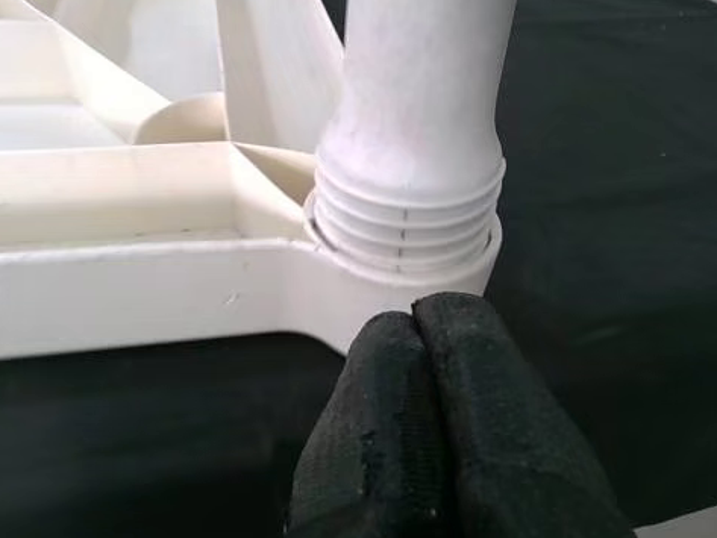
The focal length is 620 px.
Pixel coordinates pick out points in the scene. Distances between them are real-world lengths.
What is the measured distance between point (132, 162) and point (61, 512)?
99 millimetres

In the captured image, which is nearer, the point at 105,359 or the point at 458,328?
the point at 458,328

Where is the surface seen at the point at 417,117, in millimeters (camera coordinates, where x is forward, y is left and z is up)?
(147, -14, 36)

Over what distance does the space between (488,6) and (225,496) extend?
0.452 ft

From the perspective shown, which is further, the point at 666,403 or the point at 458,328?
the point at 666,403

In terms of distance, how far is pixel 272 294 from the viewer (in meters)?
0.184

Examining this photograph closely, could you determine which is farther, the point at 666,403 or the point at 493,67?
the point at 666,403

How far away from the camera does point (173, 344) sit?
193 mm

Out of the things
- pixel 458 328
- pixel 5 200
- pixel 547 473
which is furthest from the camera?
pixel 5 200

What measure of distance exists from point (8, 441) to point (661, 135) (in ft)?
0.987

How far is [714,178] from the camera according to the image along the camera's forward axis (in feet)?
0.898

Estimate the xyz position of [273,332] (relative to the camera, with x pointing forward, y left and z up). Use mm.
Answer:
(198, 26, -20)

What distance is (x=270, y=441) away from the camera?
174 mm

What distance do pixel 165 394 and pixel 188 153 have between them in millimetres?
73

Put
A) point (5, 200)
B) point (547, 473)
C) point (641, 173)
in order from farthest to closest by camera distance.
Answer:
point (641, 173) → point (5, 200) → point (547, 473)

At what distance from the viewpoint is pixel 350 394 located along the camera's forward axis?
0.235 ft

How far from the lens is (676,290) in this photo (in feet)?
0.726

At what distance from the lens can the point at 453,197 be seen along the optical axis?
0.157m

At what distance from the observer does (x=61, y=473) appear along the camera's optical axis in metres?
0.165

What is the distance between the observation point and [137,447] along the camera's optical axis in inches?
6.72

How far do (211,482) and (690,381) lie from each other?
162 mm

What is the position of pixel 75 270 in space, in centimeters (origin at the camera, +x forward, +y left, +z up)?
(16.7, 7.5, 0.0)
